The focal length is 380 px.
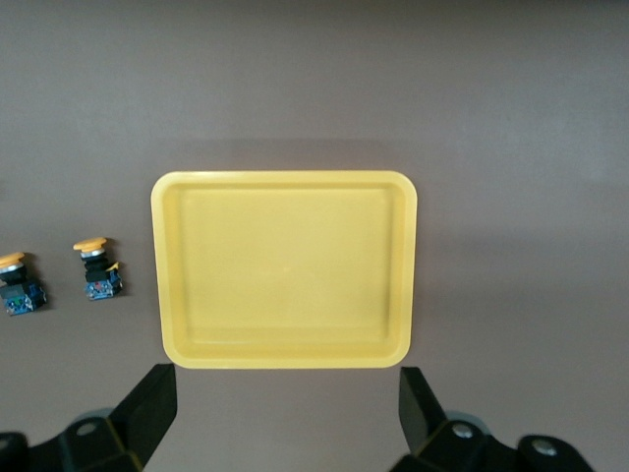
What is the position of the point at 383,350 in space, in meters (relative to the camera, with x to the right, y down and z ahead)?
(0.093, 0.157, 0.528)

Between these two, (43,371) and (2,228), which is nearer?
(2,228)

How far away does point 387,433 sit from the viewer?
56.9cm

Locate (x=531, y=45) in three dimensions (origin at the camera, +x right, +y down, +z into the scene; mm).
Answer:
(267, -239, 469)

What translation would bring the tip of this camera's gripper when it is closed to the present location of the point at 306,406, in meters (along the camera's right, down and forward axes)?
(-0.005, 0.190, 0.397)

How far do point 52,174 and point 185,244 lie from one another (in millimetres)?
196

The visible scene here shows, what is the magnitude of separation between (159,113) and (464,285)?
0.466 m

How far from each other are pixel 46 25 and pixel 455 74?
1.674ft

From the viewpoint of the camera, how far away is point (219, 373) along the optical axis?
21.70 inches

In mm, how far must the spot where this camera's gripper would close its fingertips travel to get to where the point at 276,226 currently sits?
357

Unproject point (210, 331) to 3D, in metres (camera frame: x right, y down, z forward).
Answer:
(-0.151, 0.134, 0.539)

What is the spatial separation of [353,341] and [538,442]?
453 mm

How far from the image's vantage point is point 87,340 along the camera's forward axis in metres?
0.543

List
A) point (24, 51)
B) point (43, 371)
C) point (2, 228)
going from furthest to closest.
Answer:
point (43, 371) > point (2, 228) > point (24, 51)

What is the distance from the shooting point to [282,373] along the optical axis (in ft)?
1.808

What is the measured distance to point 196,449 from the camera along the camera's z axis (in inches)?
22.62

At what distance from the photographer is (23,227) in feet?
1.683

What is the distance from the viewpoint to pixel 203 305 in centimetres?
53.1

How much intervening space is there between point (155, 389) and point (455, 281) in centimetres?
46.6

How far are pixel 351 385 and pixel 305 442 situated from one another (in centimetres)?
11.6

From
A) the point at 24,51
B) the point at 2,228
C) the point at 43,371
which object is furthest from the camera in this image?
the point at 43,371

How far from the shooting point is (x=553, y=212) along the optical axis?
19.99 inches

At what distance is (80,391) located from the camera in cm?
55.8

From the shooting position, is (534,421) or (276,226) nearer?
(276,226)

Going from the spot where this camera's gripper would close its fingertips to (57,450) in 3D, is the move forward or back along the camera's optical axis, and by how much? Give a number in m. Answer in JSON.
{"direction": "back", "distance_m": 0.063}

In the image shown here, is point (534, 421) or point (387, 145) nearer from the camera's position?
point (387, 145)

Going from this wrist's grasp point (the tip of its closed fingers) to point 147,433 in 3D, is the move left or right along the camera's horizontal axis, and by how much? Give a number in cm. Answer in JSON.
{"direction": "left", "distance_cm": 4.5}
